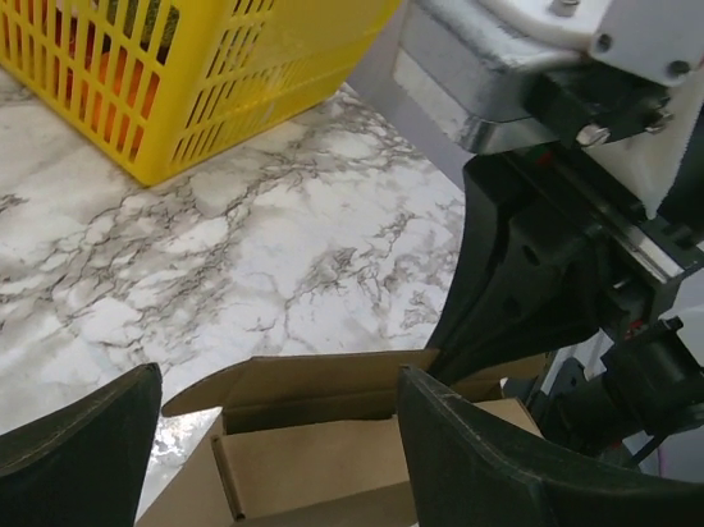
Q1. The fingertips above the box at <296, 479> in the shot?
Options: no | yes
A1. yes

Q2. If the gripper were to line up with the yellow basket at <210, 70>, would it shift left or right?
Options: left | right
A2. left

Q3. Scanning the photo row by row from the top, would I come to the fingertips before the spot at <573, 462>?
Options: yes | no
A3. yes

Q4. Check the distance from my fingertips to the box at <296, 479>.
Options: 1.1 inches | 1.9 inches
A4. 1.9 inches

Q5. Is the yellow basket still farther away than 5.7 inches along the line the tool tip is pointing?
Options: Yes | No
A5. Yes

